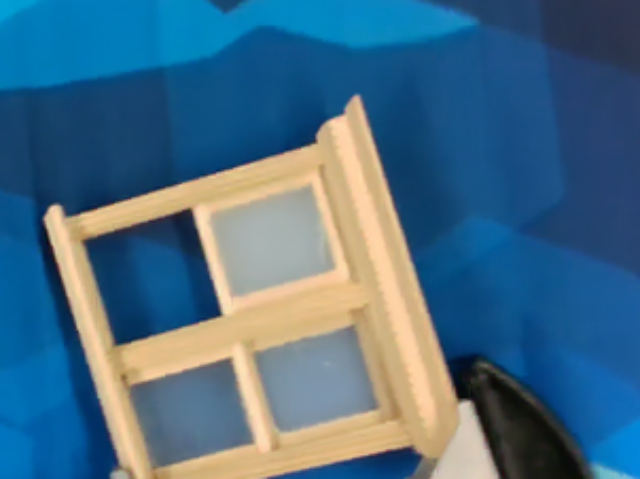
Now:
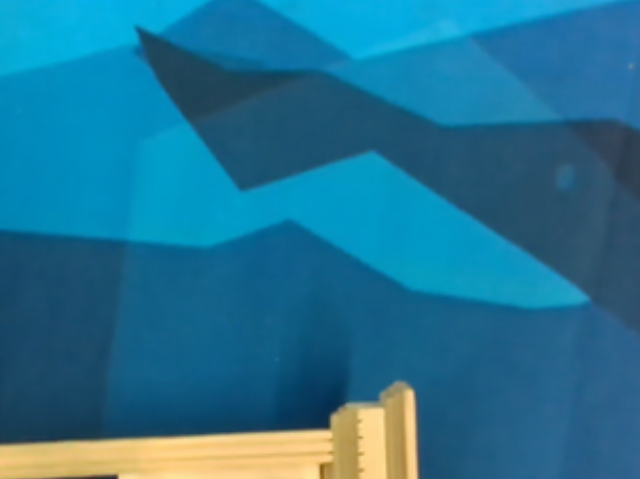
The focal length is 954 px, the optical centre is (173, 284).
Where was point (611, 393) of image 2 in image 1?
[512, 81]
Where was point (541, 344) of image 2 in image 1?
[452, 60]
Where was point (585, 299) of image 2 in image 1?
[475, 22]
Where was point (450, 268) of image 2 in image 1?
[375, 26]
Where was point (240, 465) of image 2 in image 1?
[266, 182]
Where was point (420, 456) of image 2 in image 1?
[390, 156]
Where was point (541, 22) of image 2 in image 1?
out of view
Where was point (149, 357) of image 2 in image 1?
[194, 133]
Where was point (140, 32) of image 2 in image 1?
out of view
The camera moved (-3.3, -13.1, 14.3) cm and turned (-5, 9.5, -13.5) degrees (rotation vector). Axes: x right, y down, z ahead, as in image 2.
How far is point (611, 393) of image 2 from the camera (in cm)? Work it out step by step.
Match in image 1: (512, 81)
Lens distortion: small
Corrected for the turn = (512, 81) rotated by (5, -9.5, 13.5) degrees = (394, 70)
Shift in y = 70 - 393 = -323 px
Pixels from centre = 70 - 284 = -214 px
Depth = (focal length * move down - pixels from centre * move ahead) / shift = (954 * (-13.1) - (-214) * 14.3) / (-323) = (-12497.4 - (-3060.2)) / (-323) = -9437.2 / (-323) = 29.2 cm
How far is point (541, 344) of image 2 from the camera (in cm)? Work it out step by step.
Match in image 1: (452, 60)
Lens distortion: small
Corrected for the turn = (452, 60) rotated by (5, -9.5, 13.5) degrees = (345, 34)
Shift in y = 34 - 344 = -310 px
Pixels from centre = 34 - 284 = -250 px
Depth = (focal length * move down - pixels from centre * move ahead) / shift = (954 * (-13.1) - (-250) * 14.3) / (-310) = (-12497.4 - (-3575)) / (-310) = -8922.4 / (-310) = 28.8 cm
